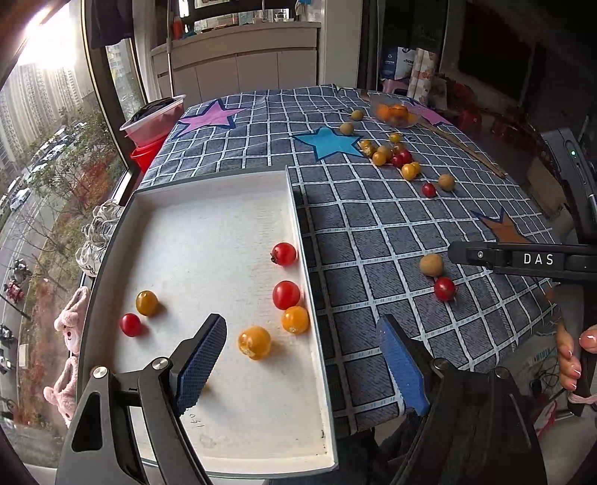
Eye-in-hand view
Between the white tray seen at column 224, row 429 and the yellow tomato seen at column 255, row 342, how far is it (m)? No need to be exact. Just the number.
0.08
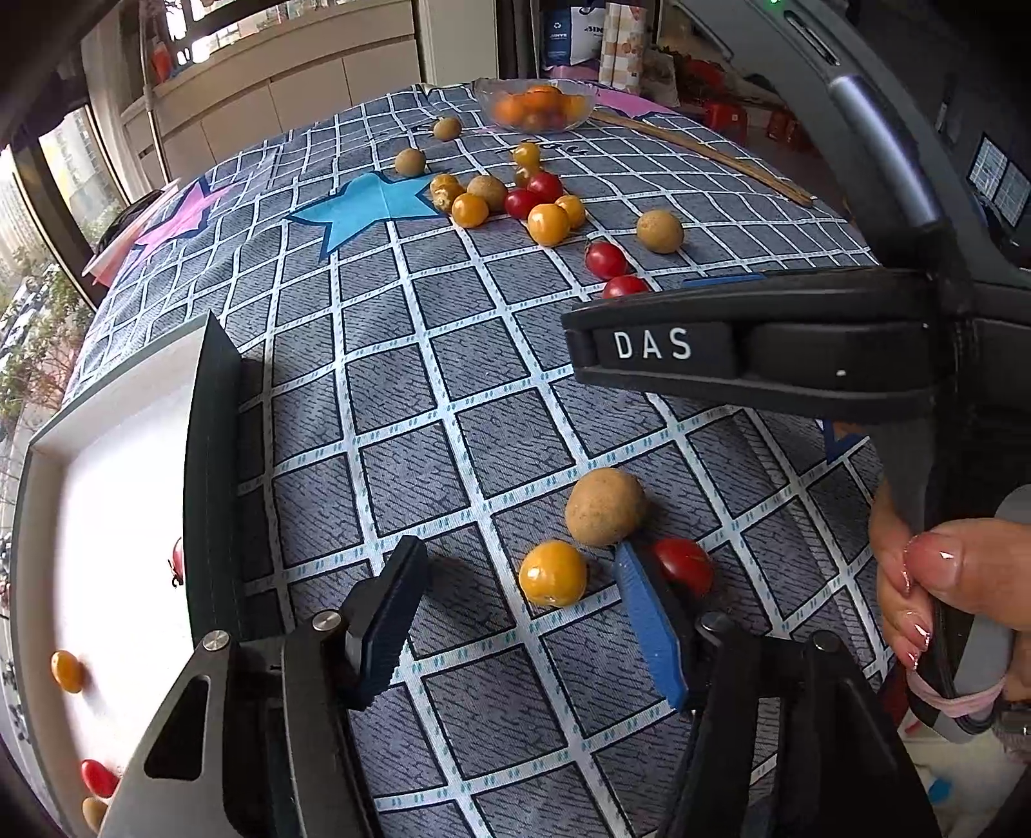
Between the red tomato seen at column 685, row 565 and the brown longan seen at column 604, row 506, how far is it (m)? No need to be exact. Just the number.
0.03
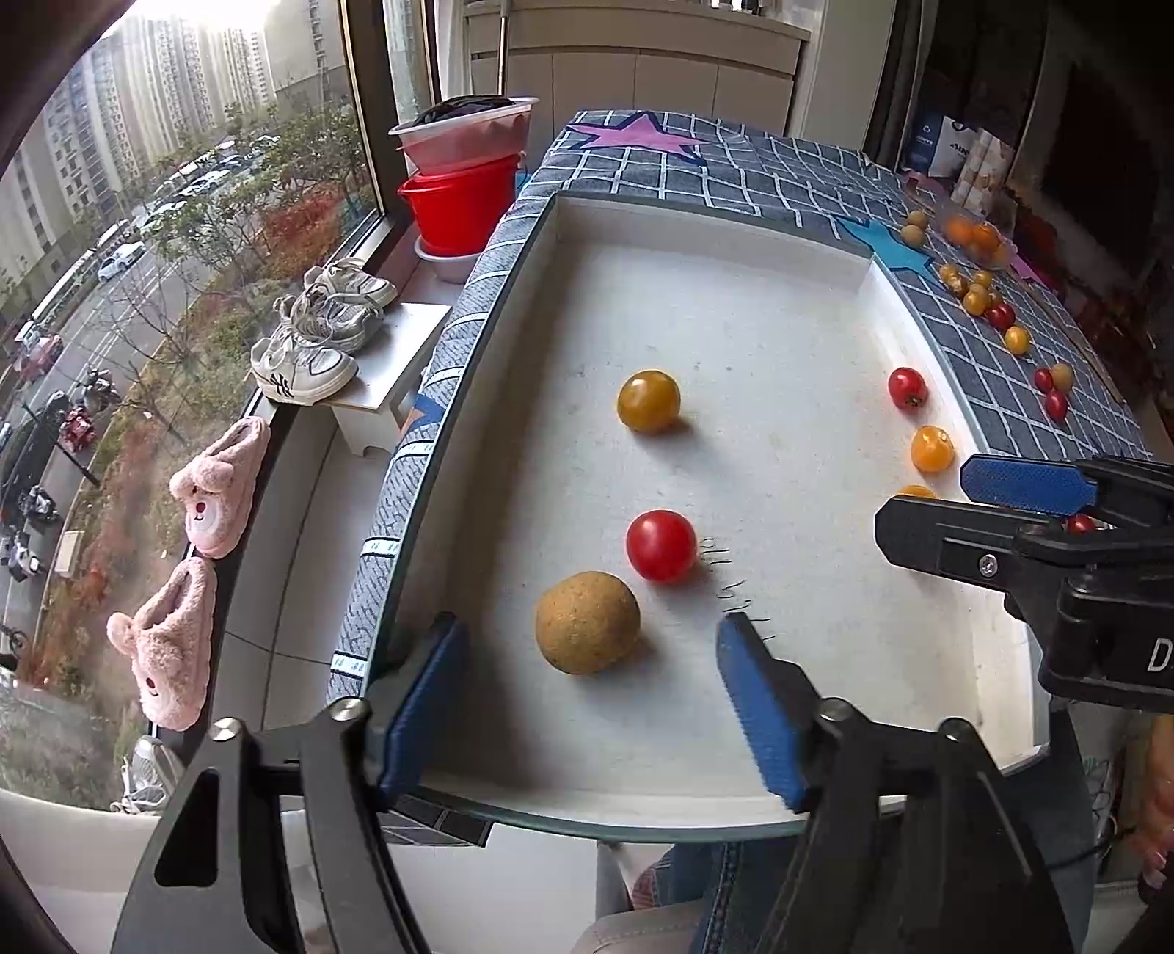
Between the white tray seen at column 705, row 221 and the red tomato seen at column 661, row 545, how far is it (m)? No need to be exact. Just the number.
0.21
